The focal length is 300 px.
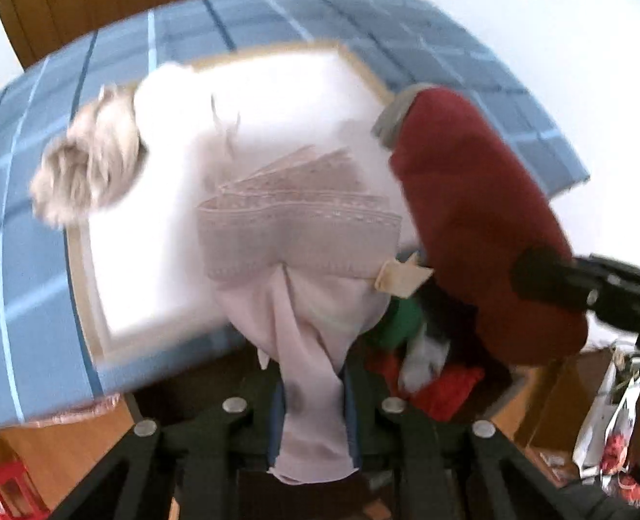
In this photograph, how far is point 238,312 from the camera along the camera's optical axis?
92mm

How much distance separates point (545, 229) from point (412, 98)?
7.8 centimetres

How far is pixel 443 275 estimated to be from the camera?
4.85 inches

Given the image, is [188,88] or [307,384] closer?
[307,384]

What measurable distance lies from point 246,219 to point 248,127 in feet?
0.61

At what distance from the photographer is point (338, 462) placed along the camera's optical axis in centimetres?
8.7

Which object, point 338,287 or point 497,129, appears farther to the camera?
point 497,129

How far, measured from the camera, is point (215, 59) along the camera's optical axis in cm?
24.9

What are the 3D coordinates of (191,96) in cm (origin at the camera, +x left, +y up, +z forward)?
(10.0, 12.9, 19.5)

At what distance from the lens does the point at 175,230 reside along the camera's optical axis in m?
0.20

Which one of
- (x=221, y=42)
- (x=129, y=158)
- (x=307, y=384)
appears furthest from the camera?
(x=221, y=42)

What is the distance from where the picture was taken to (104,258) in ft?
0.59

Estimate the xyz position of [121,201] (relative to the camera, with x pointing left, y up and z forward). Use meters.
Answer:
(0.155, 0.048, 0.196)

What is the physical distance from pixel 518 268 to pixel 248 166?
0.20m

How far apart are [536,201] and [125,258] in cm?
24.2

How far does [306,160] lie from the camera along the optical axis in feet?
0.32

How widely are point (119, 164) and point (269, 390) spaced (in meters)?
0.19

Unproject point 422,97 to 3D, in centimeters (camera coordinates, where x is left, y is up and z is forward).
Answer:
(-4.4, 7.1, 11.2)

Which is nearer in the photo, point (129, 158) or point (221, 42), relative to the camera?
point (129, 158)

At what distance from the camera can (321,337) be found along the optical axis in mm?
94

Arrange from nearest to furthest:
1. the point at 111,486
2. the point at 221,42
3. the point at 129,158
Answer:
the point at 111,486 < the point at 129,158 < the point at 221,42

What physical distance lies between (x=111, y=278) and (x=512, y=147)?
44.7 centimetres

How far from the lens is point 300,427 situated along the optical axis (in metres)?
0.09
